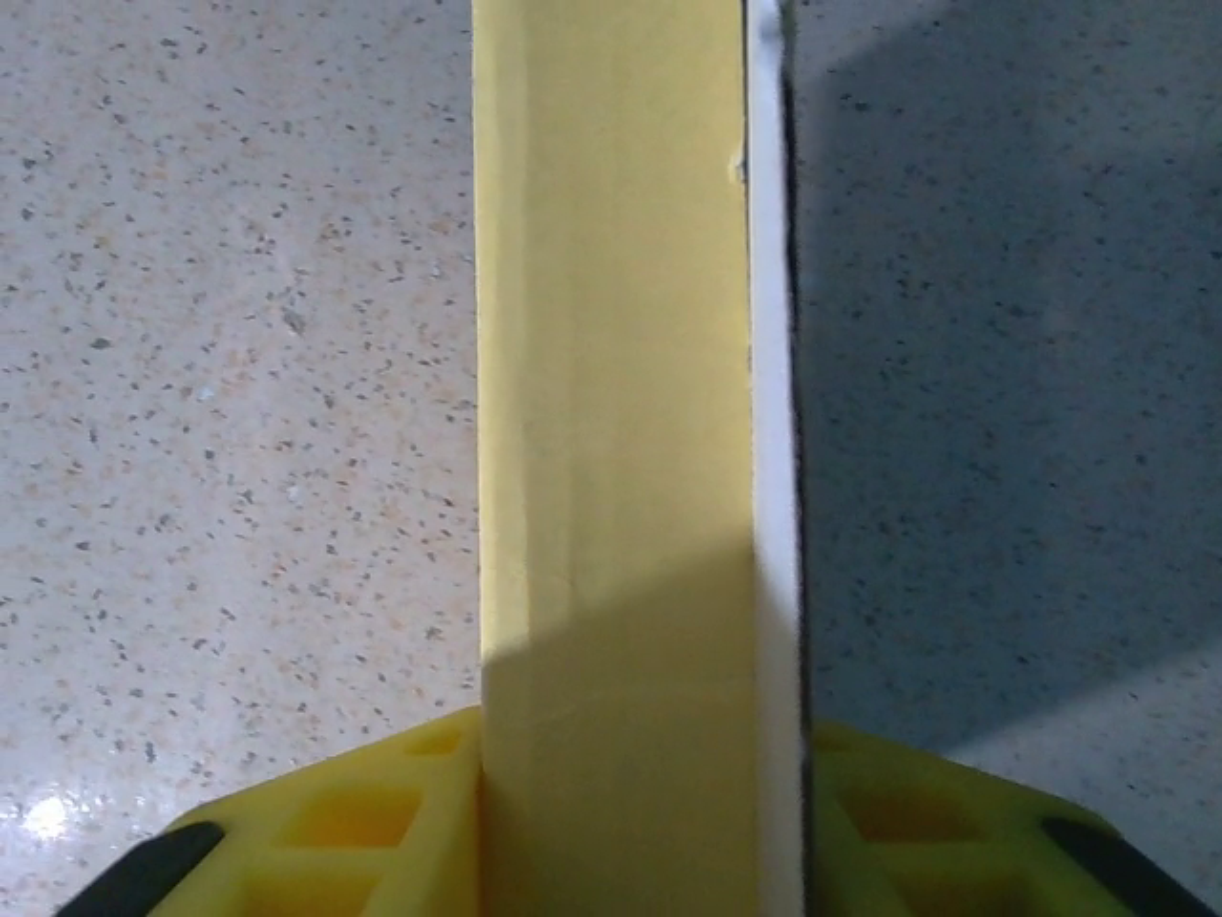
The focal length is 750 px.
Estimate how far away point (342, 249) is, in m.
0.24
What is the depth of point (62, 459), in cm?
22.5
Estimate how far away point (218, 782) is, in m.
0.22
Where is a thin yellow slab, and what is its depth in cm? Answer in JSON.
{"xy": [617, 602], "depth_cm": 7.1}
